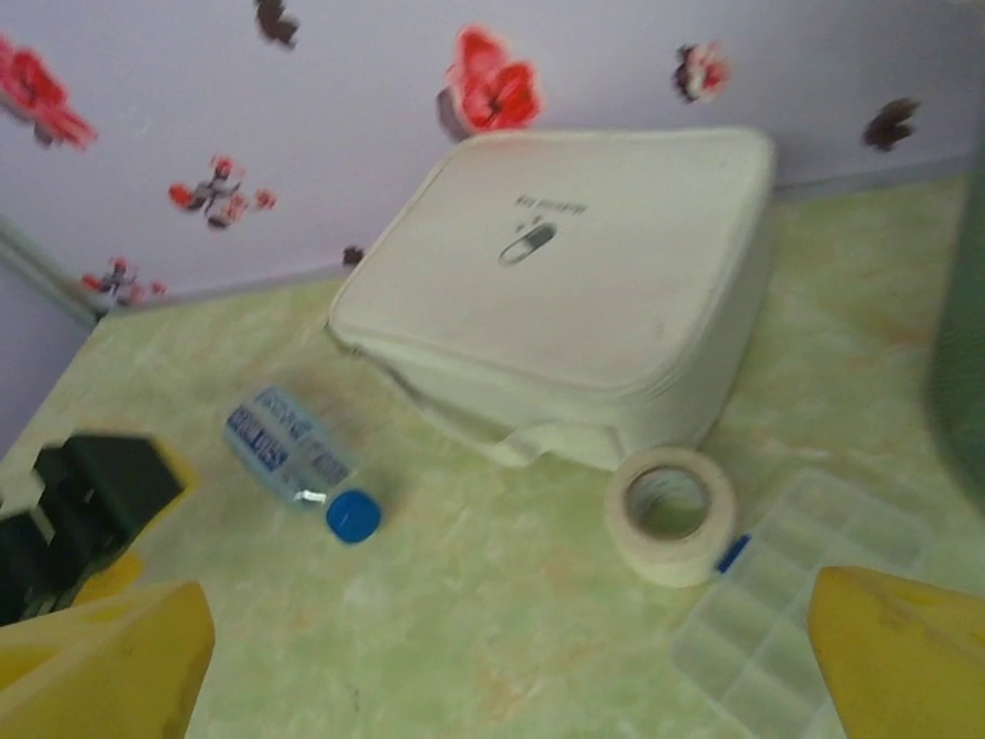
I want to know the distance between the gripper fingertips and the blue cap. Measure in cm. Leave out the unit.
30.3
I want to know the distance between the gripper fingertips and the white zip case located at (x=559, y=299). Measure in cm. Leave out the unit.
26.9
